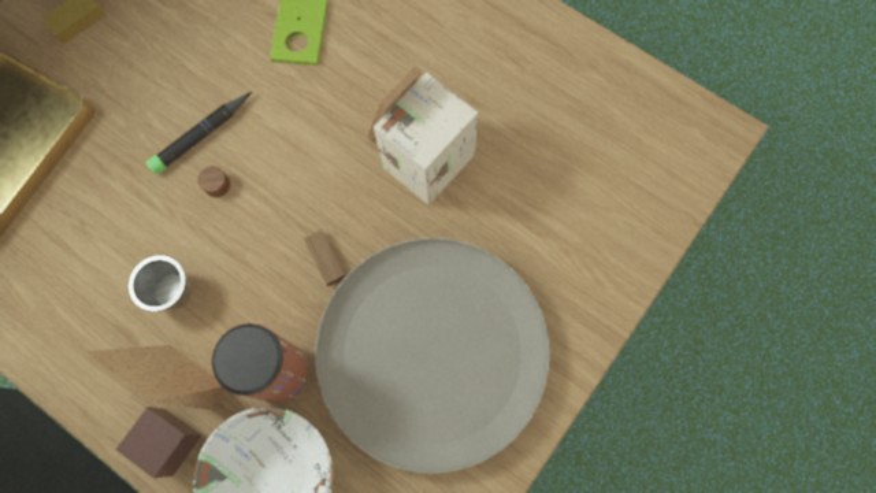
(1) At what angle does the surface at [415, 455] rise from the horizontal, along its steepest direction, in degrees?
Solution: 23
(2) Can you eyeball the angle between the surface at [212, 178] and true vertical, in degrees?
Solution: 90
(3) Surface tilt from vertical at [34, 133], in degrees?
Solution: 90
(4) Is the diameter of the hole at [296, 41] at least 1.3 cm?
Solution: Yes.
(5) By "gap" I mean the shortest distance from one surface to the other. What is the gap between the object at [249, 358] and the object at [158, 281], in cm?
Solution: 9.0
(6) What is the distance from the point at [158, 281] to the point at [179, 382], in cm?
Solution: 14.9
